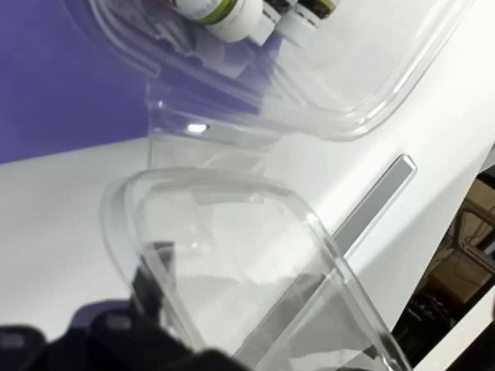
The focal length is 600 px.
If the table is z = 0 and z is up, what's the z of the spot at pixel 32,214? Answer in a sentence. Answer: It's 0.0 in up.
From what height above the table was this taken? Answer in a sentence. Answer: The camera is at 6.9 in.
